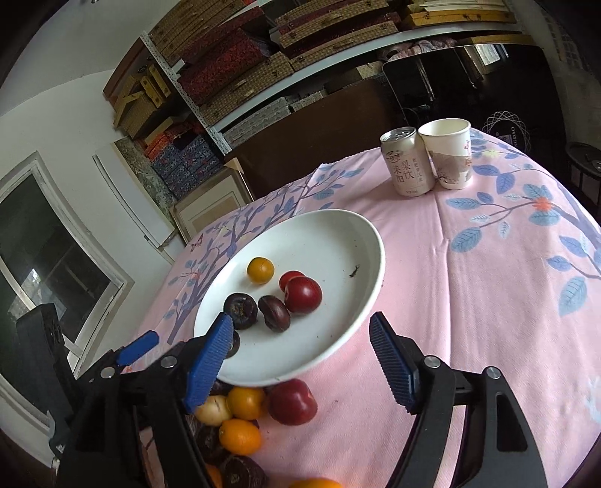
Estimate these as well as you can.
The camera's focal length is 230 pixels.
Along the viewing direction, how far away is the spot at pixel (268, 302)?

23 cm

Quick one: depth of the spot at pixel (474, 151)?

27 cm

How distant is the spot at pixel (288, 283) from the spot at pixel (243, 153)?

110 cm

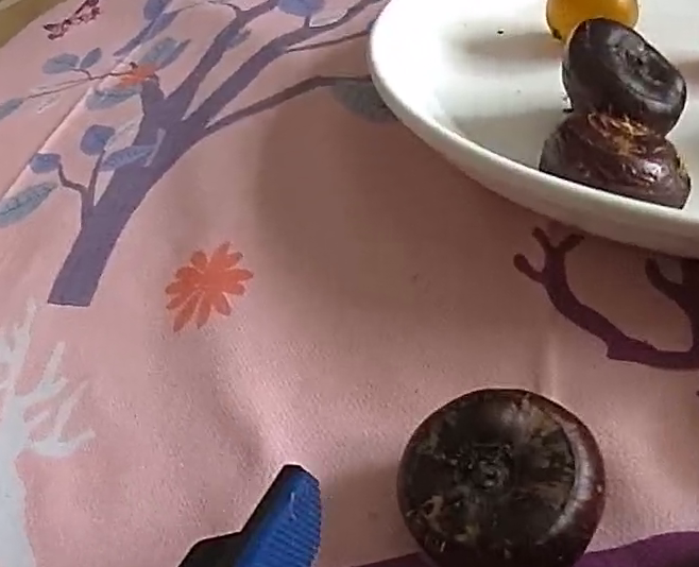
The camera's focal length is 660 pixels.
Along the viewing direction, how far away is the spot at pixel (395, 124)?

24 cm

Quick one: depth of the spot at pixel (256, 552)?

9 cm

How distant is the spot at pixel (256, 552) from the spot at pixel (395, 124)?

19 cm

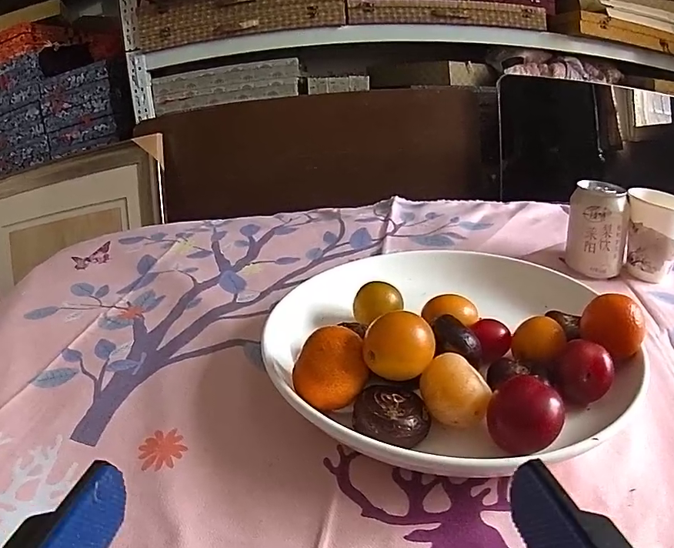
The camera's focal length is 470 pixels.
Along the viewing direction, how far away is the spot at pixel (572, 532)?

7 cm

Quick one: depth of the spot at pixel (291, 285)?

45 cm

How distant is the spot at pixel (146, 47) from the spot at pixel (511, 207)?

99 cm

